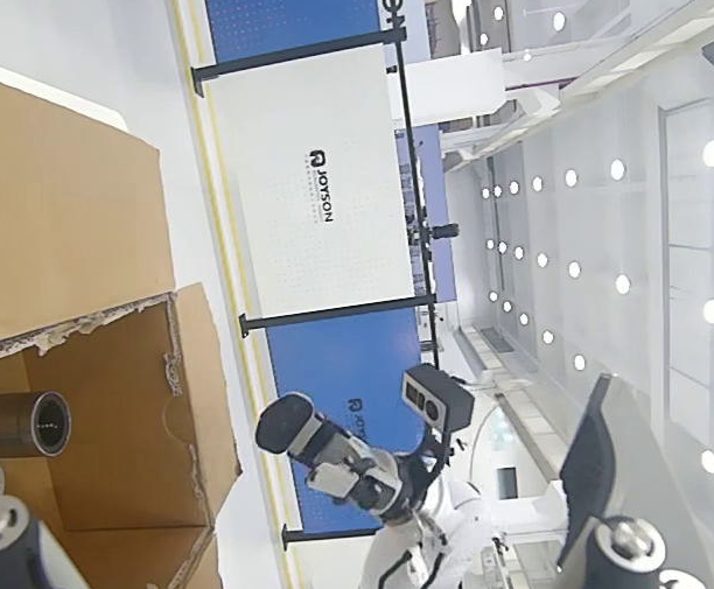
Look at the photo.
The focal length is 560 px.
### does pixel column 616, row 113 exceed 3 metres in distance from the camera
yes

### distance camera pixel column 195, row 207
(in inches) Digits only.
116.3

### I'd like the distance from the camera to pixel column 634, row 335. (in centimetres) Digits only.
593.5

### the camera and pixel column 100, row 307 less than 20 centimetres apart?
no

